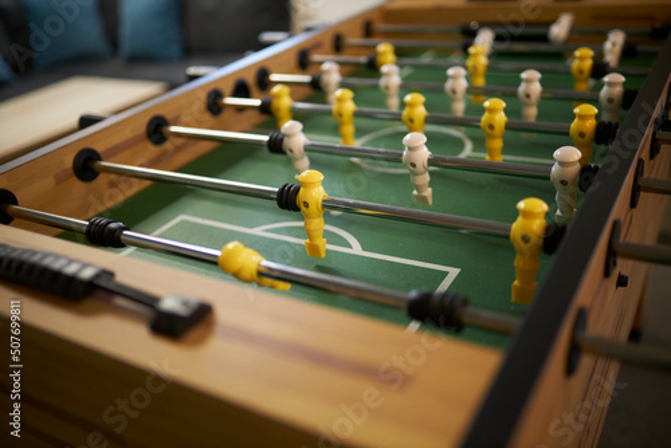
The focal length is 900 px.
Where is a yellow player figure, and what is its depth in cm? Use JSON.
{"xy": [528, 247], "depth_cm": 99.5}
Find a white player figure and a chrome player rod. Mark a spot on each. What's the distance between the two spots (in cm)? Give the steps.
White player figure: pixel (565, 181), depth ≈ 111.6 cm
Chrome player rod: pixel (326, 201), depth ≈ 112.1 cm
Difference in the image plane ≈ 29.6 cm
Depth difference = 112.1 - 111.6 = 0.5 cm
Total distance = sqrt(difference in the image plane^2 + depth difference^2) = sqrt(29.6^2 + 0.5^2) = 29.6 cm
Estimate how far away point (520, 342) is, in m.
0.79
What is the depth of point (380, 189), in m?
1.33
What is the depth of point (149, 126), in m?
1.39
